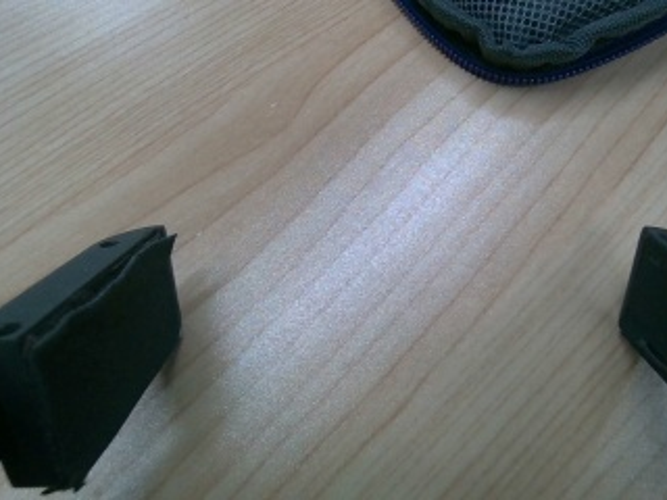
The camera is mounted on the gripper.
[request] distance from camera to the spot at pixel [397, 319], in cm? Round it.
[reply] 10
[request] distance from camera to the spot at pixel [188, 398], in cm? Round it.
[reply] 9
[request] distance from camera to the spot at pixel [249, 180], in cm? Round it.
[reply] 11
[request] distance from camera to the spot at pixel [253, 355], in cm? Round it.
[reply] 10
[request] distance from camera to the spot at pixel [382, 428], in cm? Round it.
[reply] 9
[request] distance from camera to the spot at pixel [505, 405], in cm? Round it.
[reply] 9
